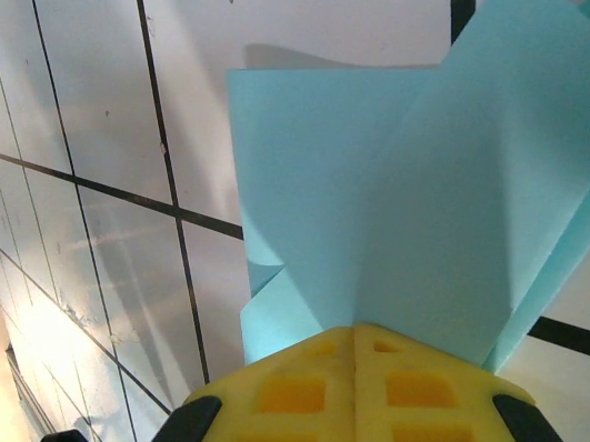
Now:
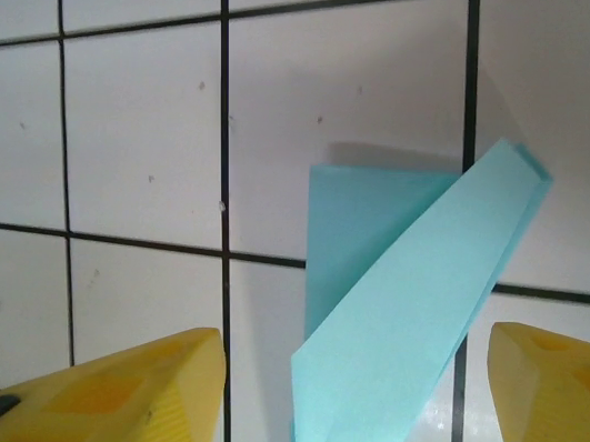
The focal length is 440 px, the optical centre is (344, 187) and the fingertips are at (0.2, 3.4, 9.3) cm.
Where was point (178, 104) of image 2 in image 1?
[106, 9]
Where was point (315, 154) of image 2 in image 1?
[230, 55]
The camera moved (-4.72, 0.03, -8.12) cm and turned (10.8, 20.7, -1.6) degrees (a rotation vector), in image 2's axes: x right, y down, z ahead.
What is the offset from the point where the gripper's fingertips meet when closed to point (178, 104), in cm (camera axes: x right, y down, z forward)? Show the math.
In image 1: (106, 9)
Lens distortion: small
Without the rotation = (106, 9) rotated by (-10.8, -20.7, 1.6) degrees = (-127, 49)
Parallax in x = -127 - 178 = -305 px
Pixels from centre = -127 - 344 = -471 px
Depth = (focal length × move right - pixels from centre × move ahead) / parallax = (440 × (-4.72) - (-471) × (-8.12)) / (-305) = (-2076.8 - 3824.52) / (-305) = -5901.32 / (-305) = 19.3 cm
Right of the camera = (x - centre x) × depth / focal length = (178 - 344) × 19.3 / 440 = -7.3 cm
Down from the camera = (y - centre y) × depth / focal length = (104 - 187) × 19.3 / 440 = -3.6 cm
From the fingertips = (right, down, depth) - fingertips = (-7.3, -3.6, 19.3) - (0.2, 3.4, 9.3) = (-7.5, -7.0, 10.0) cm
Would the fingertips close on that exact spot? no
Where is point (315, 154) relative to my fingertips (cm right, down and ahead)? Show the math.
In image 1: (230, 55)
Lens distortion: small
Without the rotation = (230, 55) rotated by (-10.8, -20.7, 1.6) degrees = (46, 121)
Parallax in x = 46 - 315 = -269 px
Pixels from centre = 46 - 344 = -298 px
Depth = (focal length × move right - pixels from centre × move ahead) / parallax = (440 × (-4.72) - (-298) × (-8.12)) / (-269) = (-2076.8 - 2419.76) / (-269) = -4496.56 / (-269) = 16.7 cm
Right of the camera = (x - centre x) × depth / focal length = (315 - 344) × 16.7 / 440 = -1.1 cm
Down from the camera = (y - centre y) × depth / focal length = (154 - 187) × 16.7 / 440 = -1.3 cm
From the fingertips = (right, down, depth) - fingertips = (-1.1, -1.3, 16.7) - (0.2, 3.4, 9.3) = (-1.3, -4.7, 7.4) cm
Would the fingertips close on that exact spot? no
